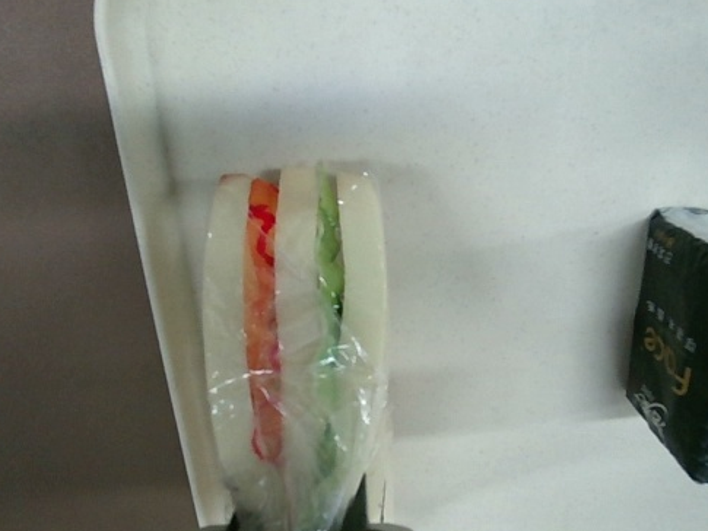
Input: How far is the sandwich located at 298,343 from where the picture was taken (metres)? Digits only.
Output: 0.141
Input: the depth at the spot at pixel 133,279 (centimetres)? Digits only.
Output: 20.9
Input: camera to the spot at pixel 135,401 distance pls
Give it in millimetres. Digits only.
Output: 226
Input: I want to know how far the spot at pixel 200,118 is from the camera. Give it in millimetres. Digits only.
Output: 187
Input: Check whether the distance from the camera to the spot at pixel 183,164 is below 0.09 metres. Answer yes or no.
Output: no
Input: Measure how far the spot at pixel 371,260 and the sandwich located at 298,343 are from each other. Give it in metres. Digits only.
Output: 0.034
